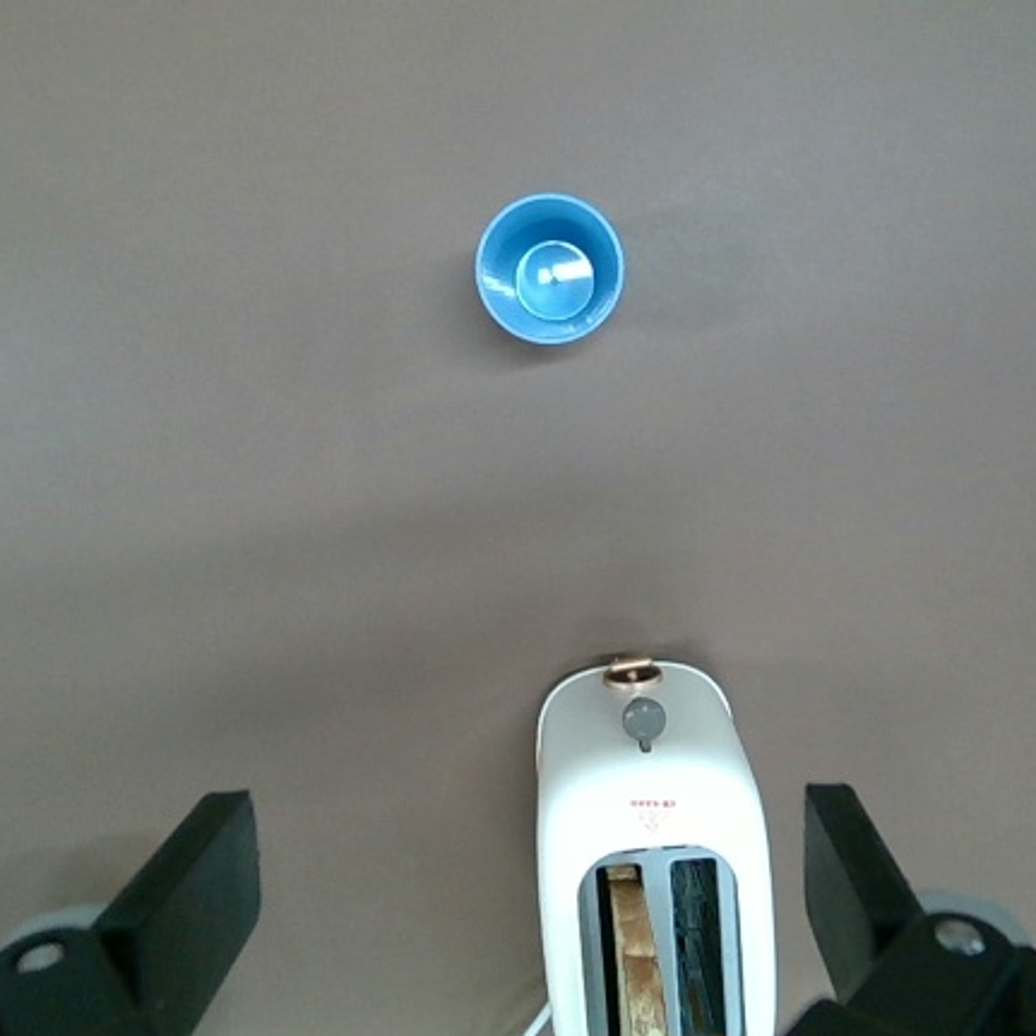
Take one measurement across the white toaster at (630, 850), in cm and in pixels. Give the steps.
Physical size ~ 12.6 cm
Opposite edges: (539, 855), (765, 844)
Size in pixels = sqrt((765 - 539)**2 + (855 - 844)**2) = 226 px
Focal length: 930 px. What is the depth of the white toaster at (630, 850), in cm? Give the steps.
Distance from the camera = focal length * physical size / size in pixels = 930 * 12.6 / 226 = 51.8 cm
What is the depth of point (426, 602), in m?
0.650
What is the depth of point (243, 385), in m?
0.629
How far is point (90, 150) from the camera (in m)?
0.607
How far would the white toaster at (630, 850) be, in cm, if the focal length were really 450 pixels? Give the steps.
Distance from the camera = focal length * physical size / size in pixels = 450 * 12.6 / 226 = 25.1 cm
